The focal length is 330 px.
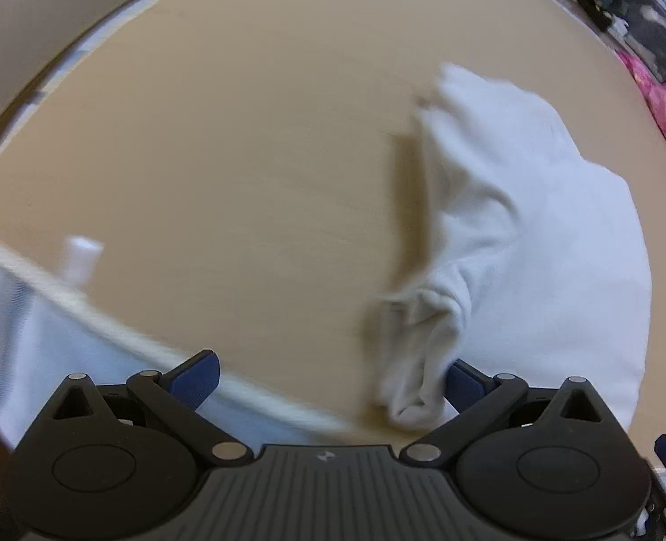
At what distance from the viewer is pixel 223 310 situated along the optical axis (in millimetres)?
167

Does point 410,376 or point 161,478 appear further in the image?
point 410,376

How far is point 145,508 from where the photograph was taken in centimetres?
4.0

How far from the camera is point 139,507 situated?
0.039 m

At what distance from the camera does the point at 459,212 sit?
17.1 centimetres

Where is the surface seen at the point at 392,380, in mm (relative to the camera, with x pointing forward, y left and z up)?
(166, -31, -57)

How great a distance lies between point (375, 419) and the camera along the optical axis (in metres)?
0.170

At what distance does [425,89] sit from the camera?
0.840 feet

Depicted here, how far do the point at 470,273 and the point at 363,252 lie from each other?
0.213 feet

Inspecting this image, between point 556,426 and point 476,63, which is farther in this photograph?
point 476,63

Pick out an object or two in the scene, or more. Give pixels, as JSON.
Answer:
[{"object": "garment", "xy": [537, 244]}]

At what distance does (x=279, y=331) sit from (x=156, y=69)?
0.730 ft

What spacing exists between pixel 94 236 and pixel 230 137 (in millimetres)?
105

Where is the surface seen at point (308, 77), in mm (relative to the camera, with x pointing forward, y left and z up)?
(228, 18, 150)

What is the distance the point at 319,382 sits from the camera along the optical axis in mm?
168

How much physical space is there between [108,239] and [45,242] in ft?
0.161

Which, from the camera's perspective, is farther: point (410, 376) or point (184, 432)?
point (410, 376)

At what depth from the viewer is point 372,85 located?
24.1 cm
